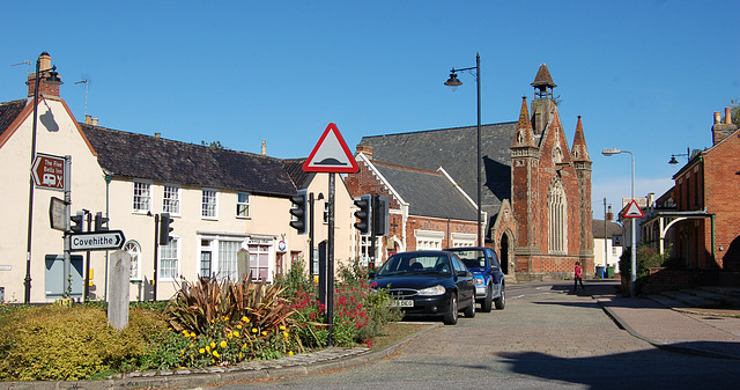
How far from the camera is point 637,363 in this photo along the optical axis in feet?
33.6

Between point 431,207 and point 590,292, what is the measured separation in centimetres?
1643

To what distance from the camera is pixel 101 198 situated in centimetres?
3112

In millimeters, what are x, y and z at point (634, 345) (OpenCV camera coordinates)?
(4478, 2547, 12406)

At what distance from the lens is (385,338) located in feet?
41.9

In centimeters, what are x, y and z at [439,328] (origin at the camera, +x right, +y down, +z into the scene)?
(146, 277, 1523)

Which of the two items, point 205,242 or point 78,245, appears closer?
point 78,245

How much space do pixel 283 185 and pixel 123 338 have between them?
1239 inches

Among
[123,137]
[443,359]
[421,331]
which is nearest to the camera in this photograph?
[443,359]

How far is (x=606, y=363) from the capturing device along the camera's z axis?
10234mm

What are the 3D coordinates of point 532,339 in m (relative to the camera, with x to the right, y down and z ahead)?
(2.95, 2.62, 13.29)

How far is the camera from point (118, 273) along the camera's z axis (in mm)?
10094

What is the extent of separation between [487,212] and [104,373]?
49.5 m

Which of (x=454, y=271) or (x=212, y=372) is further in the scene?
(x=454, y=271)

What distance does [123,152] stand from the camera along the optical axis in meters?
33.4

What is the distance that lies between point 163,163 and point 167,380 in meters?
27.1

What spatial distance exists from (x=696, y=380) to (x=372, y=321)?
5258mm

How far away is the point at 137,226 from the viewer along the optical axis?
105 ft

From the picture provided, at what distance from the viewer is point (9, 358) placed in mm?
8664

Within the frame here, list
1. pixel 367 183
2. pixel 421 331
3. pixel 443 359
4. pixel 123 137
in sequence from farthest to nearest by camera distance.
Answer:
1. pixel 367 183
2. pixel 123 137
3. pixel 421 331
4. pixel 443 359

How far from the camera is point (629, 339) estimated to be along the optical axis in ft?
43.4

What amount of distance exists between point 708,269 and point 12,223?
26126 mm

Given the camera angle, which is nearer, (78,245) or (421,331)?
(78,245)
